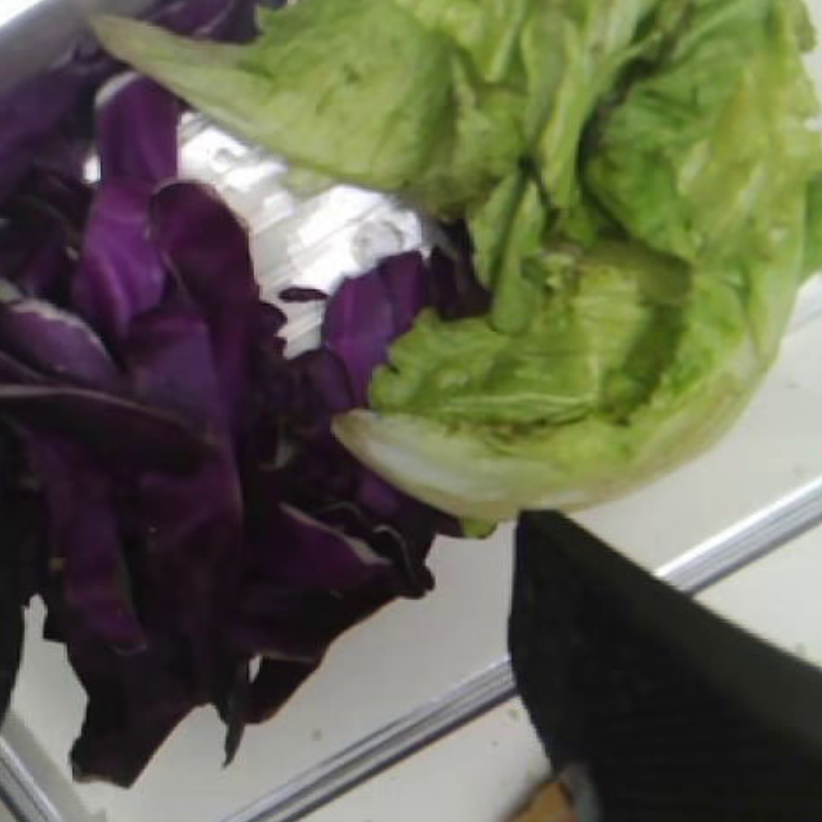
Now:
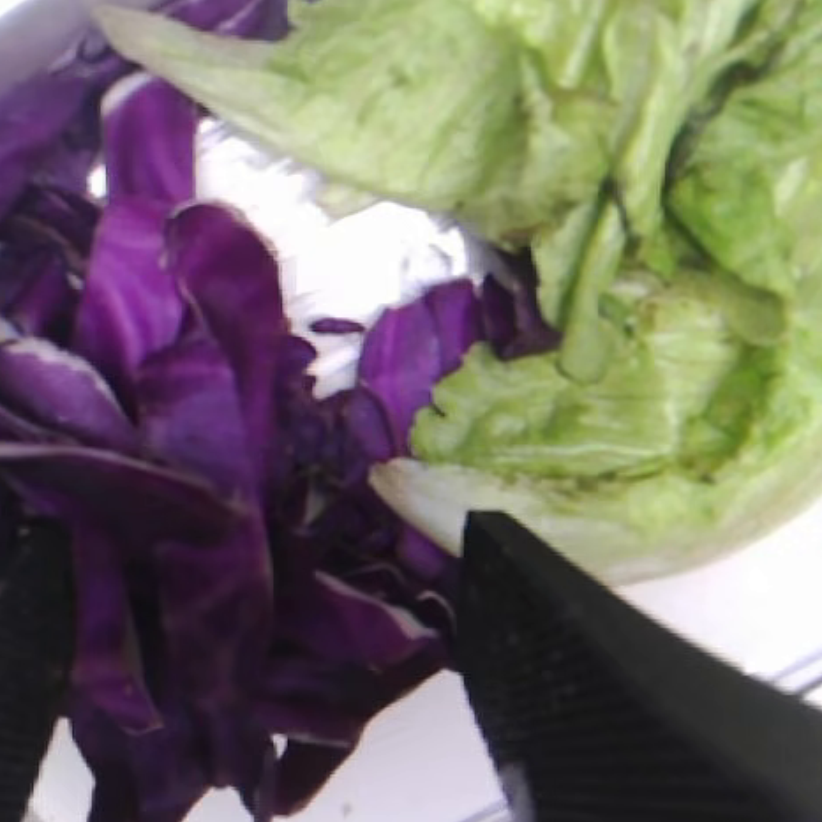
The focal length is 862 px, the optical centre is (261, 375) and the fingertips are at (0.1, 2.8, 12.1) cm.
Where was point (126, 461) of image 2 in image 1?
[114, 400]
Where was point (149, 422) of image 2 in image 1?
[135, 370]
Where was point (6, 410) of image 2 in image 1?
[12, 358]
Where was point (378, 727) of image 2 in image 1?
[339, 649]
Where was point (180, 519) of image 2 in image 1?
[162, 453]
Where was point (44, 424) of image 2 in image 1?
[45, 371]
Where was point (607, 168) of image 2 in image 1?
[523, 147]
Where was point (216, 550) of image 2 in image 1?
[192, 480]
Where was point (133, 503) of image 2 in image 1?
[121, 439]
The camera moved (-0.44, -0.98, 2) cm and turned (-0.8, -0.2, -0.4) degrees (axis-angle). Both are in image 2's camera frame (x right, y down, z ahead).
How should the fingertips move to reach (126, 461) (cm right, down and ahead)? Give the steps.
In image 1: (114, 400)
Lens distortion: small
With the camera's turn undone = (114, 400) rotated by (0.8, 0.2, 0.4) degrees = (117, 387)
Parallax in y = 387 - 461 = -74 px
Pixels from centre = 387 - 375 = 12 px
Depth = (focal length * move down - pixels from centre * move ahead) / parallax = (862 * (-0.98) - 12 * 2) / (-74) = (-844.76 - 24) / (-74) = -868.76 / (-74) = 11.7 cm
Right of the camera = (x - centre x) * depth / focal length = (126 - 261) * 11.7 / 862 = -1.8 cm
Down from the camera = (y - centre y) * depth / focal length = (461 - 375) * 11.7 / 862 = 1.2 cm
From the fingertips = (right, down, depth) - fingertips = (-1.8, 1.2, 11.7) - (0.1, 2.8, 12.1) = (-1.9, -1.6, -0.4) cm
If I closed now, would that point be between the fingertips? maybe
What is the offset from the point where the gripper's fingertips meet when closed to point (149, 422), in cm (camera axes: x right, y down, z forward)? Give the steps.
In image 1: (135, 370)
Lens distortion: small
With the camera's turn undone = (135, 370) rotated by (0.8, 0.2, 0.4) degrees = (138, 357)
Parallax in y = 357 - 422 = -65 px
Pixels from centre = 357 - 375 = -18 px
Depth = (focal length * move down - pixels from centre * move ahead) / parallax = (862 * (-0.98) - (-18) * 2) / (-65) = (-844.76 - (-36)) / (-65) = -808.76 / (-65) = 12.4 cm
Right of the camera = (x - centre x) * depth / focal length = (149 - 261) * 12.4 / 862 = -1.6 cm
Down from the camera = (y - centre y) * depth / focal length = (422 - 375) * 12.4 / 862 = 0.7 cm
From the fingertips = (right, down, depth) - fingertips = (-1.6, 0.7, 12.4) - (0.1, 2.8, 12.1) = (-1.7, -2.1, 0.3) cm
If I closed now, would that point be between the fingertips? no
